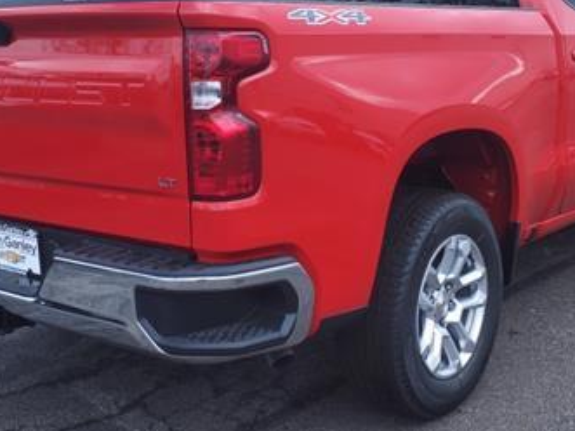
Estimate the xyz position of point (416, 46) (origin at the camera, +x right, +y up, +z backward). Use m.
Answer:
(0.44, 0.57, -3.08)

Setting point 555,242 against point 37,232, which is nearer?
point 37,232

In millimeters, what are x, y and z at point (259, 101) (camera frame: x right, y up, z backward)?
(-78, 319, -2560)

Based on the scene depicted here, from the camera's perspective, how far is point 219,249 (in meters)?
2.58

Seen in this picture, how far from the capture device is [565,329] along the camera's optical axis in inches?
169

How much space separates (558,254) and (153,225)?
3.48 m

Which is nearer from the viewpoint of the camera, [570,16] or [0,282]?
[0,282]

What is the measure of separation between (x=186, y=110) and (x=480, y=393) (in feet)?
6.04

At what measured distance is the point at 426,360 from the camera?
3.36 m

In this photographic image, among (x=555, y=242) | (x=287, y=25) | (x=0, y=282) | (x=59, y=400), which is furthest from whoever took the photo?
(x=555, y=242)

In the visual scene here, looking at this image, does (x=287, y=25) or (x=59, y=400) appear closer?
(x=287, y=25)

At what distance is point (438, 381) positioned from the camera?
3.38 m

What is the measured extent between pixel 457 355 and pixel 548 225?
1.00m

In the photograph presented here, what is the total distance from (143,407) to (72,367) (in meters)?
0.57

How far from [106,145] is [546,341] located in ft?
7.73

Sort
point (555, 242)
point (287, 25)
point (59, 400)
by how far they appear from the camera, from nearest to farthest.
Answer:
point (287, 25)
point (59, 400)
point (555, 242)

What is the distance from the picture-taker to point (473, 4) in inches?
158

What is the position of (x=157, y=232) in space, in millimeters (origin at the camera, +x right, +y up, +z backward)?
(-378, -47, -2677)

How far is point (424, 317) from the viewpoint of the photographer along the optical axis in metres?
3.36

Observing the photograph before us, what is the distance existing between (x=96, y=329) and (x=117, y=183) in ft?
1.44

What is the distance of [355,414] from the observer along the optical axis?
3.51 metres

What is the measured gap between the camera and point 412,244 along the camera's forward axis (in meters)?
3.15

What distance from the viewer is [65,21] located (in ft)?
8.95
